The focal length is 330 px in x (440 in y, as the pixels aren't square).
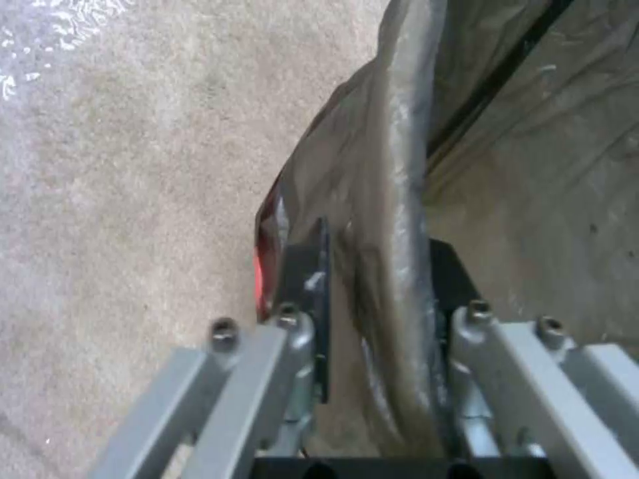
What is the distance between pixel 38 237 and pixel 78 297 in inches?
1.58

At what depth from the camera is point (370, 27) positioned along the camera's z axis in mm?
396

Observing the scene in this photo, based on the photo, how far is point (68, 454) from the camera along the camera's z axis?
0.239 metres

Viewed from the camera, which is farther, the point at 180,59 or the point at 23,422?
the point at 180,59

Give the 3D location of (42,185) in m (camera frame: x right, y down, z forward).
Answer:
(-0.194, -0.032, 0.225)

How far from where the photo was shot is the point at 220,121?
29.1 centimetres

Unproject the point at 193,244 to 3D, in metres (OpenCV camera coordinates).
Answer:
(-0.101, -0.001, 0.261)

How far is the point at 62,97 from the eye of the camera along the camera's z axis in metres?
0.239

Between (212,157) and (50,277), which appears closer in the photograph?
(50,277)

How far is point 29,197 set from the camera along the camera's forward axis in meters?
0.222

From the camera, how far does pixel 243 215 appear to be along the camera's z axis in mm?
286

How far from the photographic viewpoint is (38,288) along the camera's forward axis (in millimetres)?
222

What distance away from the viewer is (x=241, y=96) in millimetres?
304

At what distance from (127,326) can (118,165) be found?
0.093 metres

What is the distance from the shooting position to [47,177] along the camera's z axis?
22.7 cm

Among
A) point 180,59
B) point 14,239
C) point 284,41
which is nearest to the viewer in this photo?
point 14,239

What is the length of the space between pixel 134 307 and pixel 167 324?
2.4 centimetres

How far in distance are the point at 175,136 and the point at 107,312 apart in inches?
4.54

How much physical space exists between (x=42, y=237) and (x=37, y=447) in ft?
0.382

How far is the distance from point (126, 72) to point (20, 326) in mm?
162

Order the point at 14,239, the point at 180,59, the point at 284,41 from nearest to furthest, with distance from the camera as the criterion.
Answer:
the point at 14,239 < the point at 180,59 < the point at 284,41

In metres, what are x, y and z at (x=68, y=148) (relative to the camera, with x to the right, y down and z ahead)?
(-0.183, -0.054, 0.236)

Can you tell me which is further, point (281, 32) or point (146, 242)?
point (281, 32)
